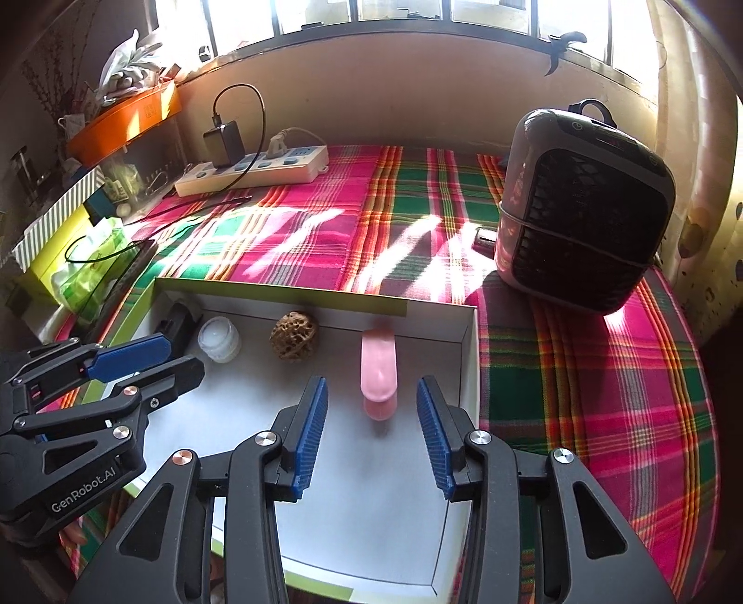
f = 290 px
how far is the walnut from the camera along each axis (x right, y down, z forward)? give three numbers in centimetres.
(-4.0, 1.1, 15.2)
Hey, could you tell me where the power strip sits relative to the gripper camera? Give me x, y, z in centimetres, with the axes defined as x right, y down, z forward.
(-8.4, -17.9, 30.8)
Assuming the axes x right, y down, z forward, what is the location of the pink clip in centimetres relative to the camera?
(0.4, 1.6, 14.9)
